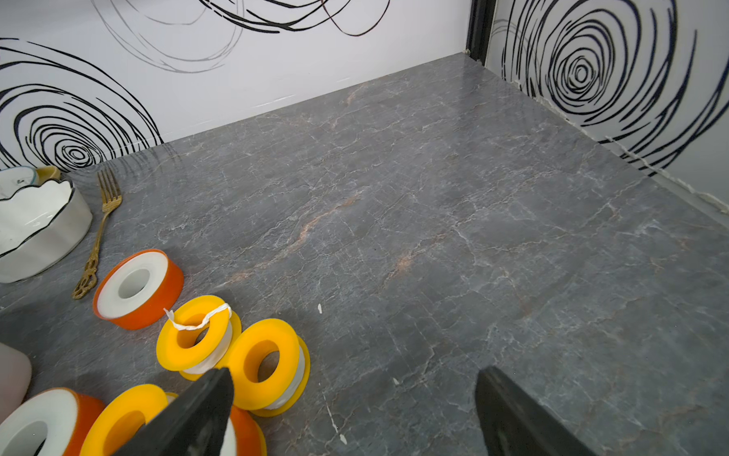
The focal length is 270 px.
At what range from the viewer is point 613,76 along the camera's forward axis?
1.120ft

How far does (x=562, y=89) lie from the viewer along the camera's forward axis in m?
0.409

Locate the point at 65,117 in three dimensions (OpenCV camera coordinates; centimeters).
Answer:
(-50.1, -17.3, 43.2)

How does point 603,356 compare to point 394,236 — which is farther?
point 394,236

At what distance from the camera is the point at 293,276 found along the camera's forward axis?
264 mm

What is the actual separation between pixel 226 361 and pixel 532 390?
0.217 metres

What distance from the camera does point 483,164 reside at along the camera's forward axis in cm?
32.2

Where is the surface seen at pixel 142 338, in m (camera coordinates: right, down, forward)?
(-0.207, 0.096, 0.246)

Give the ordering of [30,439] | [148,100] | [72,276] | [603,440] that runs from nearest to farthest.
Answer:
[603,440]
[30,439]
[72,276]
[148,100]

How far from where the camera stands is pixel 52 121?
43.0 cm

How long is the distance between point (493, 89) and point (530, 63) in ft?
0.309

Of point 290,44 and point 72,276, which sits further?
point 290,44

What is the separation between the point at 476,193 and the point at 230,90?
0.440 m

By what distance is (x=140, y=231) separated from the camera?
0.337 metres

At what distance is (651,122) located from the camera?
31.9 centimetres

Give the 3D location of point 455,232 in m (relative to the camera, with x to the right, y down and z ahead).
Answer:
(0.087, 0.004, 0.269)

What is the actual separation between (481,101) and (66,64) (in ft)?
2.057

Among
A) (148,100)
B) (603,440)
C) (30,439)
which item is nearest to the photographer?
(603,440)

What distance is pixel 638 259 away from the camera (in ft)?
0.752

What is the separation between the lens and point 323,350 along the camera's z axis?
8.57 inches

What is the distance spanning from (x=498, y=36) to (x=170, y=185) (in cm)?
59.5

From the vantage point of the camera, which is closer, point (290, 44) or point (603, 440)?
point (603, 440)

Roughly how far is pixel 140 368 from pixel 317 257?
175 mm
